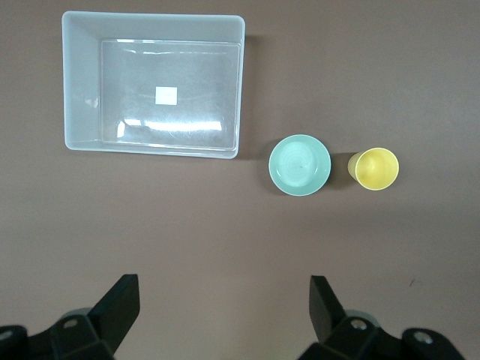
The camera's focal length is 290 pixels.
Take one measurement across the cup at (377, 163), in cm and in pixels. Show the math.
Actual size ≈ 7.9 cm
Edges: (359, 182), (390, 151)
Size in the image = √((390 - 359)² + (182 - 151)²) = 44 px
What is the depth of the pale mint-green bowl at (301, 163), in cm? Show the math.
Actual size ≈ 12.2 cm
Edges: (268, 165), (330, 165)
Size in the image = 330 - 268 = 62 px
Depth = focal length · actual size / size in the image = 290 · 12.2 / 62 = 57.1 cm
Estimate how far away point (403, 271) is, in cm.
62.5
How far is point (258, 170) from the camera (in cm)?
61.5
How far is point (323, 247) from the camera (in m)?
0.629
